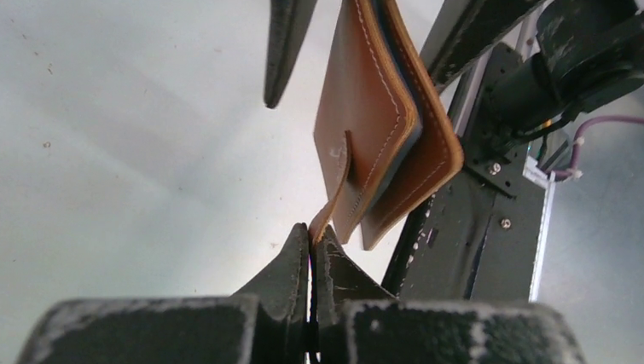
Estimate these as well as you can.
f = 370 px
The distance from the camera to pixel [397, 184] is 11.9 cm.
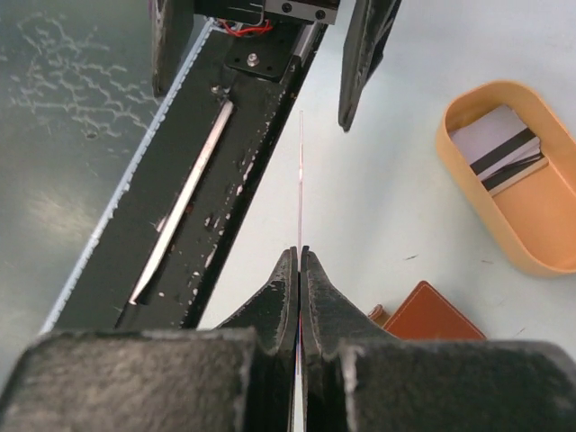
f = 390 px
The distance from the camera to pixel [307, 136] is 42.1 cm.
